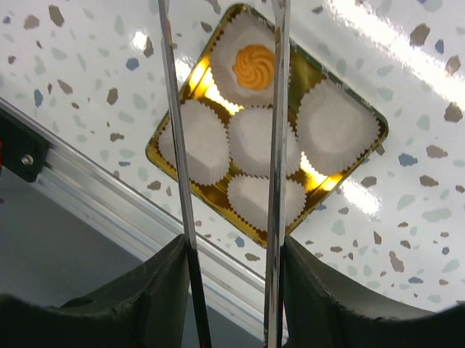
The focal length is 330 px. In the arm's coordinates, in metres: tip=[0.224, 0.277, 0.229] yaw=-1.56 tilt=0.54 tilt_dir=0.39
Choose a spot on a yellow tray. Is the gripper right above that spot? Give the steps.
Yellow tray: at (199, 88)
Going straight down, the gripper lands at: (280, 144)
Offset right in the image ≈ -0.080 m
Offset up in the image ≈ 0.058 m
Image right, in the arm's axes = (cos(yaw), sin(yaw)) = (cos(-1.56), sin(-1.56)) = (0.011, -1.000)
Image up, in the arm's axes = (-sin(yaw), cos(yaw)) = (1.000, 0.011)
Move = offset right · image right + offset up · image up = -0.080 · (0.011, -1.000) + 0.058 · (1.000, 0.011) = (0.057, 0.081) m
New position = tip + move = (0.224, 0.277) + (0.057, 0.081) = (0.281, 0.358) m
Length of the move = √(0.057² + 0.081²) = 0.099 m
Lined up (within 0.02 m)? 0.099 ≥ 0.02, so no
